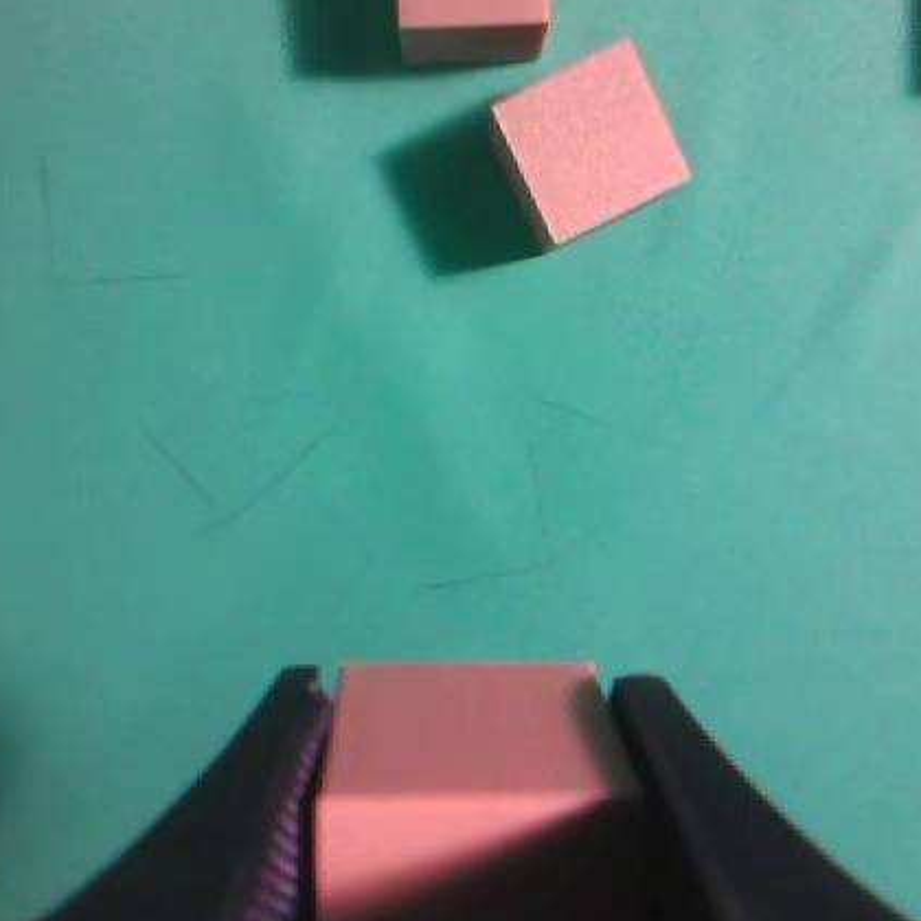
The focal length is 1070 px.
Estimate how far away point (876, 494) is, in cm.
24.6
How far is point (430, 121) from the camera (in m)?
0.24
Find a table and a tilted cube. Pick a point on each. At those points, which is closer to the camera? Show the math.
Table: at (36, 496), depth ≈ 24.1 cm
Tilted cube: at (593, 141), depth ≈ 20.8 cm
Comparison: 20.8 < 24.1
Closer: tilted cube
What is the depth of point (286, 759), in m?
0.10
